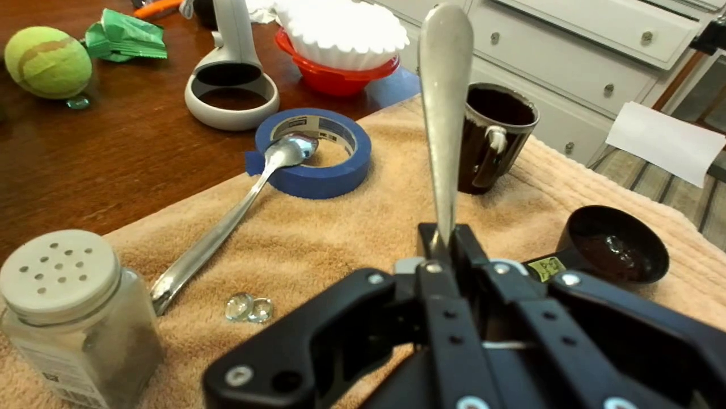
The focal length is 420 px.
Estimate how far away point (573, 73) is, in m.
1.49
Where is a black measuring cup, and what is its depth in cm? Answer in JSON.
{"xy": [611, 247], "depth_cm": 38.2}
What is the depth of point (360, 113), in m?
0.49
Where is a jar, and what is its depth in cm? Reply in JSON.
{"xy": [79, 317], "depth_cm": 16.8}
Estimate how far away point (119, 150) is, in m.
0.37
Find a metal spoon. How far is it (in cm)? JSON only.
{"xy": [291, 149], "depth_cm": 37.1}
